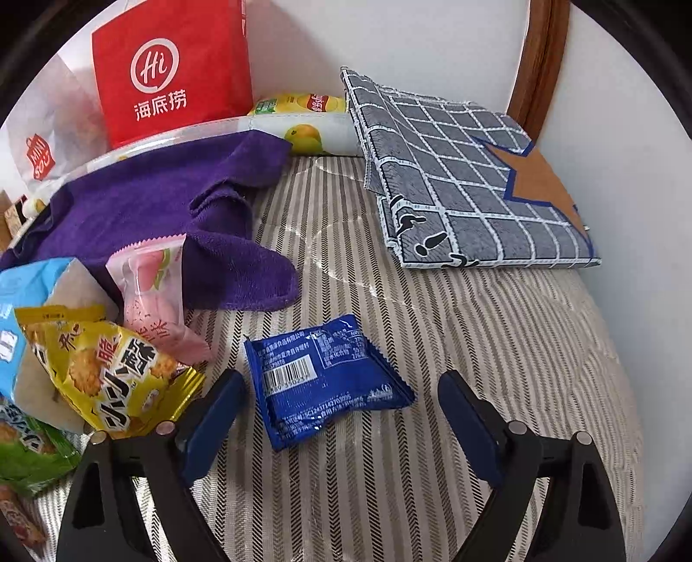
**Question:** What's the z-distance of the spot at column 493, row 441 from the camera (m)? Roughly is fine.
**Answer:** 0.06 metres

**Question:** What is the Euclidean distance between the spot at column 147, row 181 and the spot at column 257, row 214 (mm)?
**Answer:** 177 millimetres

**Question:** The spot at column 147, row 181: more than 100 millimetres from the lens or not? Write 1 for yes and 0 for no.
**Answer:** 1

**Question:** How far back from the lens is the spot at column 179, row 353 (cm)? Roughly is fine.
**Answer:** 11 centimetres

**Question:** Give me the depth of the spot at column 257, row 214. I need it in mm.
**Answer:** 199 millimetres

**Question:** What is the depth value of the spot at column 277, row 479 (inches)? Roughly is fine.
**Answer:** 4 inches

